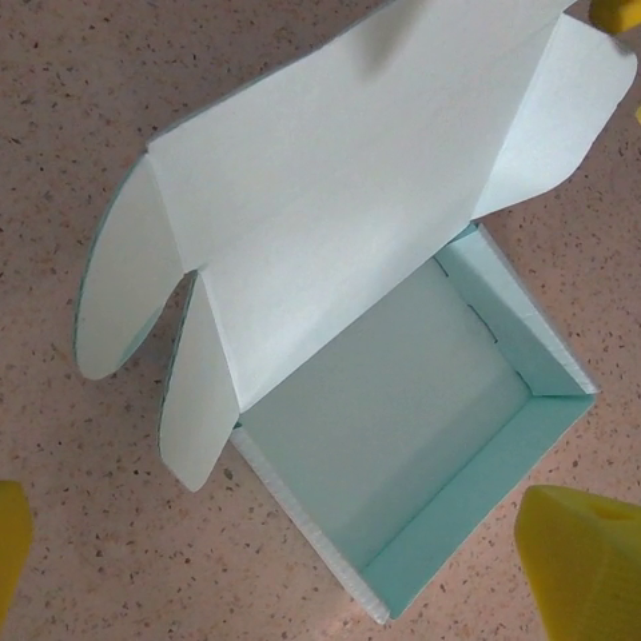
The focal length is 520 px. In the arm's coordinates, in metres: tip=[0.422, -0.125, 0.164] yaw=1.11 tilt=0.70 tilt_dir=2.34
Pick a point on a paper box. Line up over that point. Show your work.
Paper box: pixel (393, 381)
Where the gripper would land: (206, 466)
Error right in the picture ~ 0.106 m
Error up in the picture ~ 0.034 m
Picture right, in the arm's axes = (cos(yaw), sin(yaw)) = (cos(1.11), sin(1.11)) = (0.445, 0.896)
Picture up, in the arm's axes = (-sin(yaw), cos(yaw)) = (-0.896, 0.445)
Move = error right * picture right + error up * picture up = 0.106 * (0.445, 0.896) + 0.034 * (-0.896, 0.445) = (0.017, 0.110) m
Goal = tip + move = (0.422, -0.125) + (0.017, 0.110) = (0.439, -0.015) m
Length of the move = sqrt(0.017**2 + 0.110**2) = 0.111 m
Lined up already (within 0.02 m)? 0.111 >= 0.02, so no
